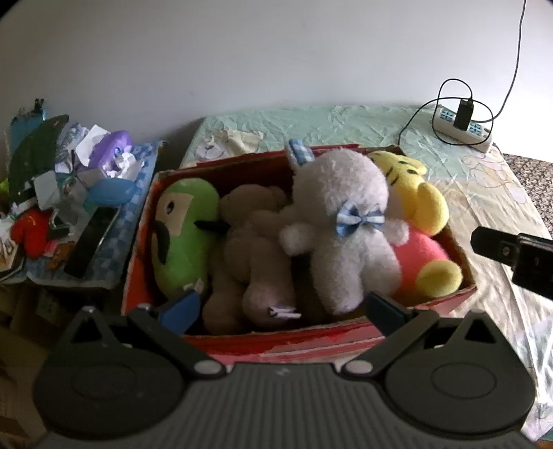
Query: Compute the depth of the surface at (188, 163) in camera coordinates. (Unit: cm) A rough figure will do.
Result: 49
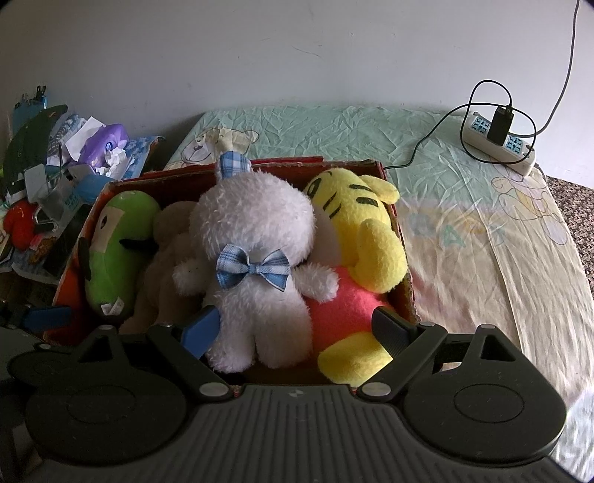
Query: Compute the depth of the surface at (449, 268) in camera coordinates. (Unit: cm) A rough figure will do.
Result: 30
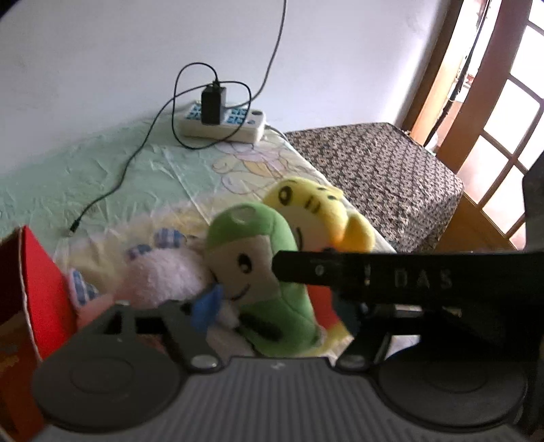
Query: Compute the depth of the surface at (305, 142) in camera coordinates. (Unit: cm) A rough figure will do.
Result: 72
